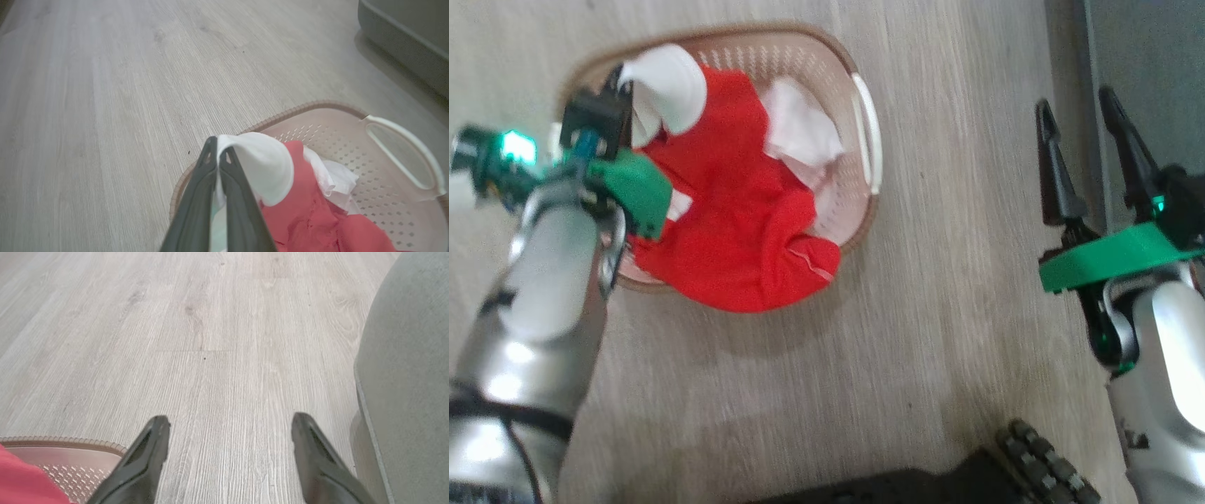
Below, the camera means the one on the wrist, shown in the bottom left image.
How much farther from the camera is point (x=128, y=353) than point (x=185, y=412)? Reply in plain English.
Depth-wise, point (x=128, y=353) exceeds point (x=185, y=412) by 0.127 m.
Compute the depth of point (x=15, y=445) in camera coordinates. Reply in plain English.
Seen from the camera, point (x=15, y=445) lies at a depth of 0.372 m.
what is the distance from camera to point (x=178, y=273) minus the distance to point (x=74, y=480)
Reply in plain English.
Depth-wise, point (x=178, y=273) exceeds point (x=74, y=480) by 0.550 m.
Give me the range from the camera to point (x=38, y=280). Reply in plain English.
The camera depth at point (x=38, y=280) is 1.004 m.
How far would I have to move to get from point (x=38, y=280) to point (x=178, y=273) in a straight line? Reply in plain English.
A string stretched from point (x=38, y=280) to point (x=178, y=273) would measure 0.464 m.
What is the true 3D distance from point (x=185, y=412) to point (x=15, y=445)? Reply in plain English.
From point (x=185, y=412) to point (x=15, y=445) it is 0.280 m.
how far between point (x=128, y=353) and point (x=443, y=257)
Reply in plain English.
Point (x=128, y=353) and point (x=443, y=257) sit about 0.611 m from each other.
